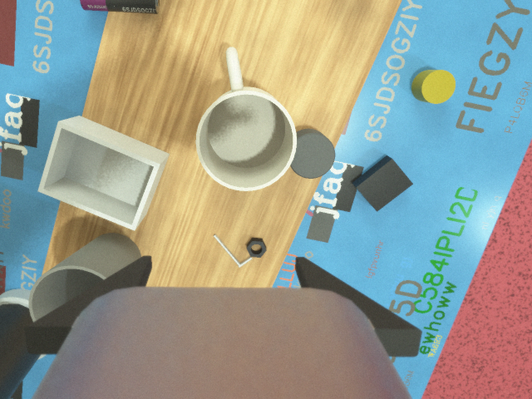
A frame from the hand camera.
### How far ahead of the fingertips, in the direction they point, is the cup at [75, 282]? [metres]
0.237 m

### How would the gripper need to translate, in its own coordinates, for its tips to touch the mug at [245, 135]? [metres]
right by 0.022 m; up by 0.010 m; forward by 0.266 m

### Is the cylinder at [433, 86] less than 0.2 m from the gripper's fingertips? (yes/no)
no

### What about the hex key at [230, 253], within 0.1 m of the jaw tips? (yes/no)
no

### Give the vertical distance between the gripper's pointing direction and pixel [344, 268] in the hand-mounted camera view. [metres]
down by 0.139 m

